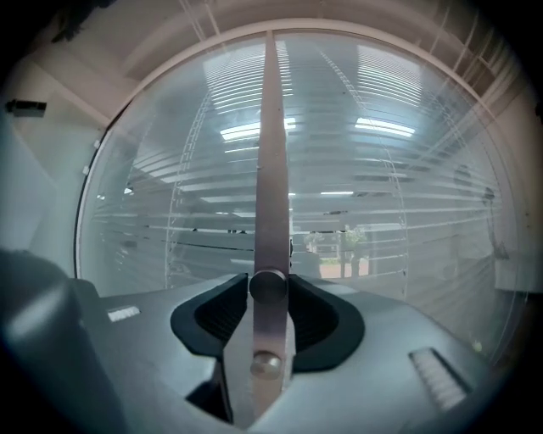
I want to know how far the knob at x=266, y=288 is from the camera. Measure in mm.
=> The camera is 99 mm from the knob at x=266, y=288.
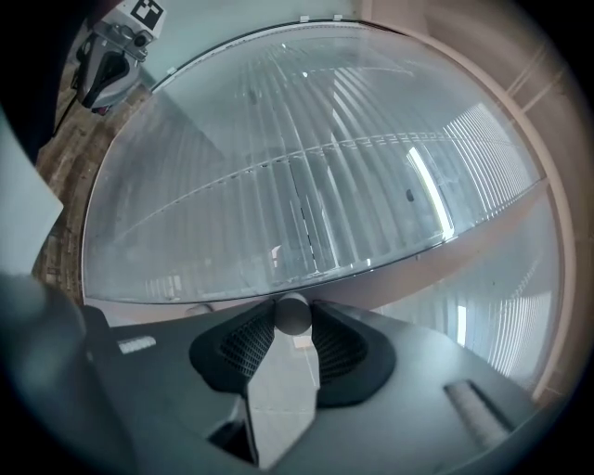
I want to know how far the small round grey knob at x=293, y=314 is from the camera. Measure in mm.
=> The camera is 102 mm from the small round grey knob at x=293, y=314.
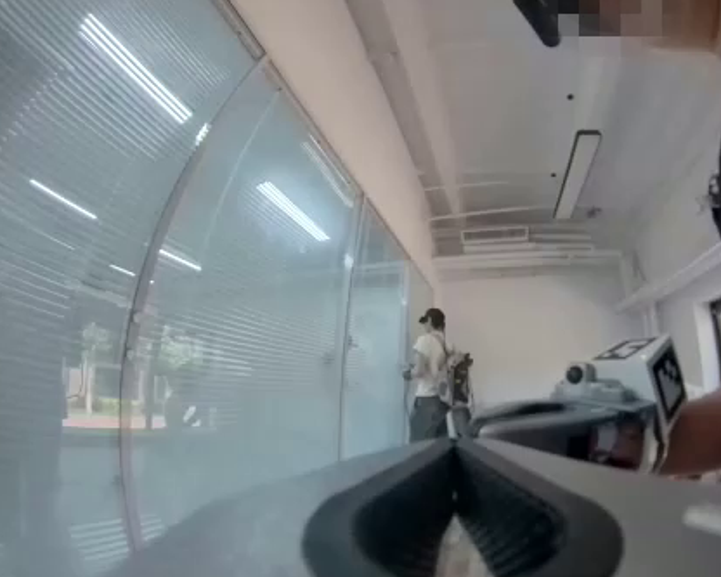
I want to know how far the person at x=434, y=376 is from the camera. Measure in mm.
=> The camera is 1822 mm from the person at x=434, y=376.
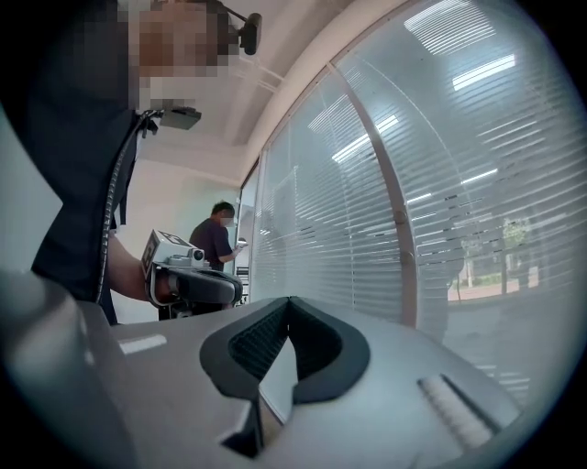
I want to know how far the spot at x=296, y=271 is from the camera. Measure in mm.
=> The camera is 658 mm from the spot at x=296, y=271.
